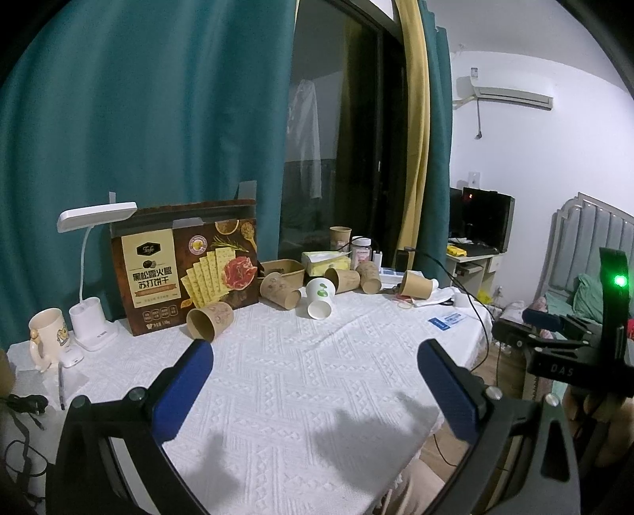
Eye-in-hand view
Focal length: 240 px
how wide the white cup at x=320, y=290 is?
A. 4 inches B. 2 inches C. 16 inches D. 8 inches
B

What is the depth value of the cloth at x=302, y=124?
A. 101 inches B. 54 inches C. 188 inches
B

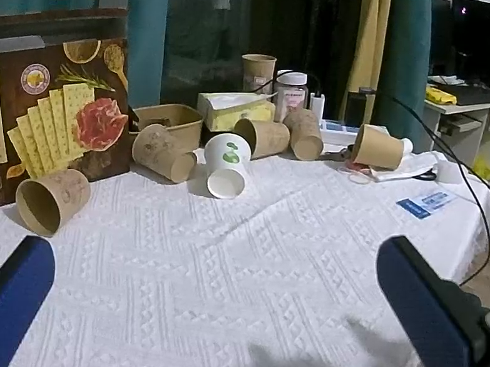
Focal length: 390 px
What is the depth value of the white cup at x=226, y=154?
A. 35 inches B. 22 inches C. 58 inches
B

